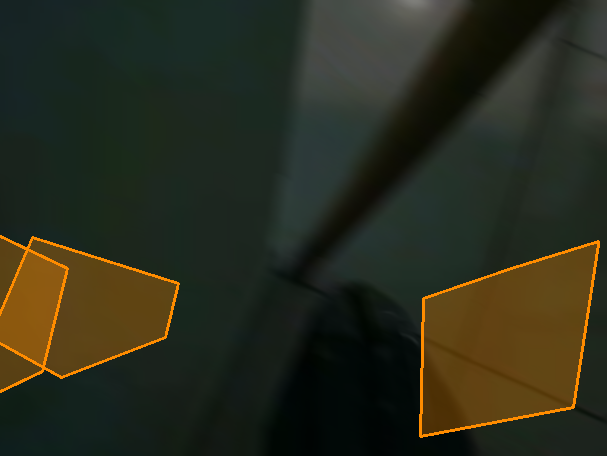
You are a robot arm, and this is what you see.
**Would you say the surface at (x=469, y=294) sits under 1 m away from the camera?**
yes

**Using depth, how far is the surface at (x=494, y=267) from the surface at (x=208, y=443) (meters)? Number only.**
0.459

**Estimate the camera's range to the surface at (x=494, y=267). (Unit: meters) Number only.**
0.753

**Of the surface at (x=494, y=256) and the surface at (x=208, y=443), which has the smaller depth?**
surface at (x=208, y=443)

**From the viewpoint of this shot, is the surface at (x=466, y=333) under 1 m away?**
yes

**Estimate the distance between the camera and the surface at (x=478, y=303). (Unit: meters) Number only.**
0.726

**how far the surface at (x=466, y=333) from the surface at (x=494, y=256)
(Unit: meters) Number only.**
0.127

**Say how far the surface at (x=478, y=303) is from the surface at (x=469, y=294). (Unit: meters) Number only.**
0.018

